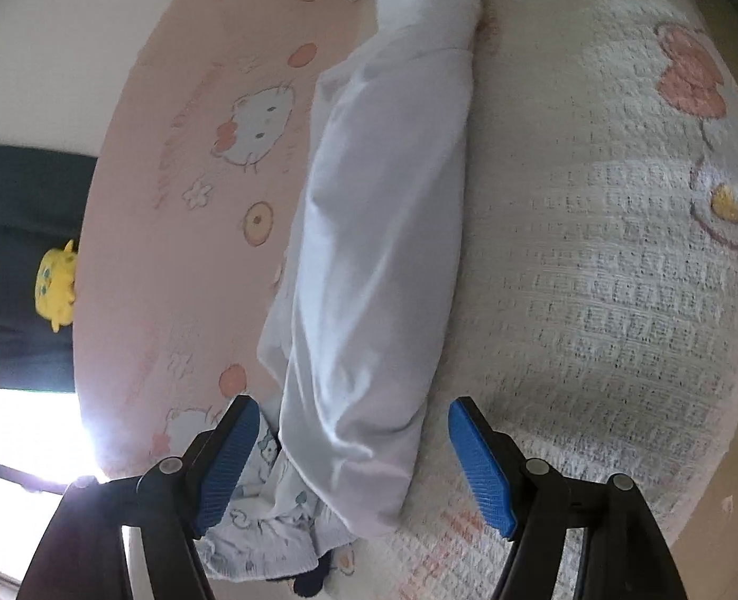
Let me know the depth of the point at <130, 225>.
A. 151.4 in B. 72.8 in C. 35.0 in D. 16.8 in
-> D
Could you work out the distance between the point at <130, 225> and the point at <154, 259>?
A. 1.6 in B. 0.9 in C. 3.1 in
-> C
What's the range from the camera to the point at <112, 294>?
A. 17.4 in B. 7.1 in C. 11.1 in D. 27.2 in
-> A
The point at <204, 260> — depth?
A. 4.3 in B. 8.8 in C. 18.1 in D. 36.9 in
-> C
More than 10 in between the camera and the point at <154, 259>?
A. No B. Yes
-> B
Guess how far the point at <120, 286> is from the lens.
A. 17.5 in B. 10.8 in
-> A
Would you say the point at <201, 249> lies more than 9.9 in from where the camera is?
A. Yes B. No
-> A
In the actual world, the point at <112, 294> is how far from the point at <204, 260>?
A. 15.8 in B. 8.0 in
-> B
